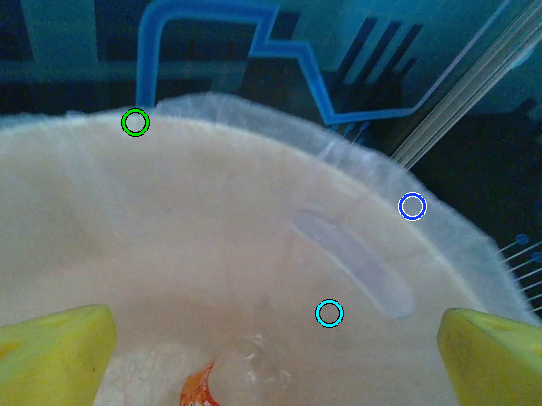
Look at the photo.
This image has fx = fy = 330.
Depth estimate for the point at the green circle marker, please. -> about 14.3 cm
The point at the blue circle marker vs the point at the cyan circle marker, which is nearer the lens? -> the point at the blue circle marker
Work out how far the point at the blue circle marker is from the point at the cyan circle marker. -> about 10.0 cm
